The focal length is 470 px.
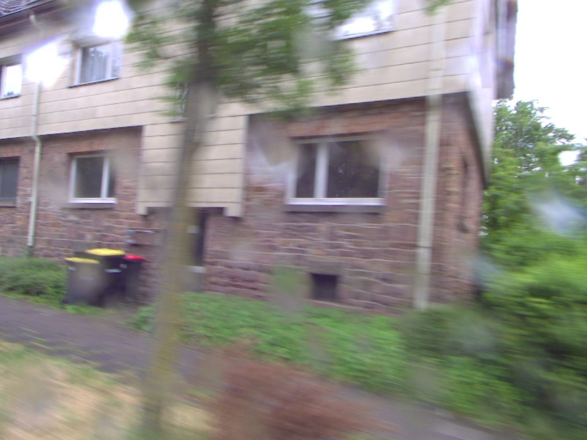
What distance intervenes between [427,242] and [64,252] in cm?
826

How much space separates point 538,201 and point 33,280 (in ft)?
41.1

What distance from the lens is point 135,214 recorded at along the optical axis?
33.0 feet

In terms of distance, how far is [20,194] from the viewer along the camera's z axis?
11.7m

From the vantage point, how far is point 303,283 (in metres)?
8.28

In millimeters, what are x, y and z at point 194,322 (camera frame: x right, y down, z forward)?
(-1463, 1465, 6761)

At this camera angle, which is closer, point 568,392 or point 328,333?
point 568,392

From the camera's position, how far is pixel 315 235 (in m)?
8.34

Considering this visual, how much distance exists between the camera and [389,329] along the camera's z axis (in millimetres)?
6851

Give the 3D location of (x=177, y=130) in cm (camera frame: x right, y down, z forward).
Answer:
(-77, -57, 309)

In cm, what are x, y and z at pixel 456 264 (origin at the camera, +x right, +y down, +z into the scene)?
(291, 78, 885)

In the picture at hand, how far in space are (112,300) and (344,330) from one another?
463 cm

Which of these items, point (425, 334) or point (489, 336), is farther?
point (425, 334)

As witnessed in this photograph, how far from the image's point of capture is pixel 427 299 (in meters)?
7.45

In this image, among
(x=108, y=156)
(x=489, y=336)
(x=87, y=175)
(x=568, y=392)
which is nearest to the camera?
(x=568, y=392)

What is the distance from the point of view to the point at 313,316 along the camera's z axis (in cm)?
700

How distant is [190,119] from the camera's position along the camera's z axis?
309cm

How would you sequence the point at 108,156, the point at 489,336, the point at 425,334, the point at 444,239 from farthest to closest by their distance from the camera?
the point at 108,156
the point at 444,239
the point at 425,334
the point at 489,336

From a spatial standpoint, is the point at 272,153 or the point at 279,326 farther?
the point at 272,153

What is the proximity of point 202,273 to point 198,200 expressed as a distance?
6.66 m

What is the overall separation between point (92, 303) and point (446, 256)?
20.8 feet

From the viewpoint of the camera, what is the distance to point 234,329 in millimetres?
6653

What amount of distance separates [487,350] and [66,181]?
986 cm
